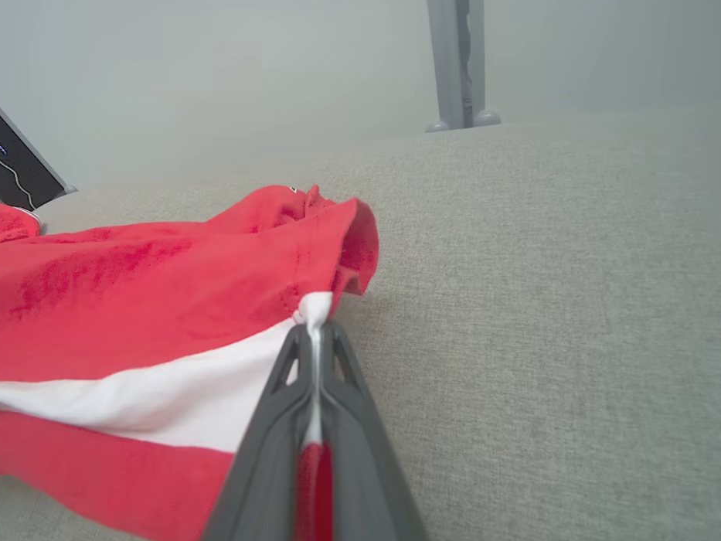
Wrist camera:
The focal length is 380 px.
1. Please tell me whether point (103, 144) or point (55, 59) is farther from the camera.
Point (103, 144)
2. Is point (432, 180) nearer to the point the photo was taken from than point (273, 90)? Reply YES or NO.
YES
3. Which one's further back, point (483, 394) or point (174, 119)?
Point (174, 119)
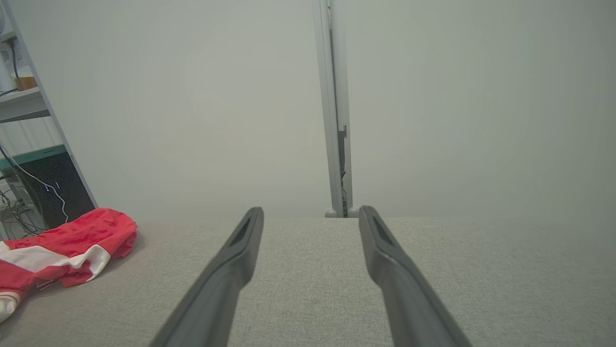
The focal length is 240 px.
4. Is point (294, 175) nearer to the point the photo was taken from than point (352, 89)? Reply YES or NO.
NO
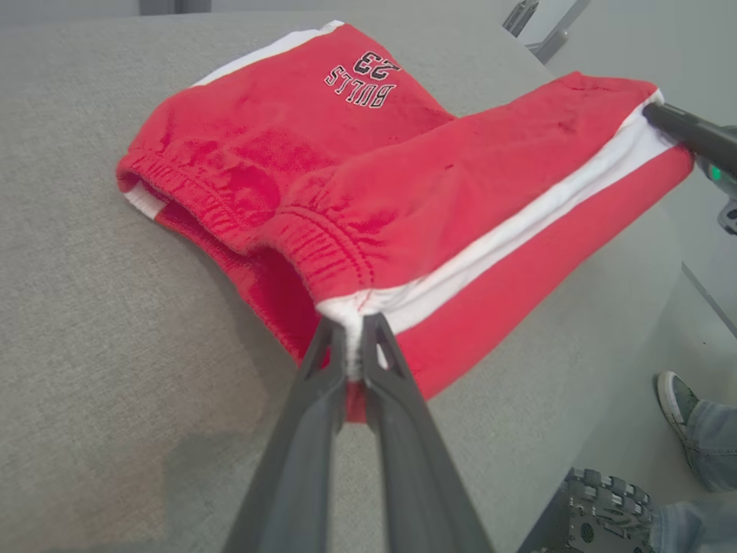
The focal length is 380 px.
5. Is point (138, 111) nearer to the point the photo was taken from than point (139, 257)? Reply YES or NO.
NO
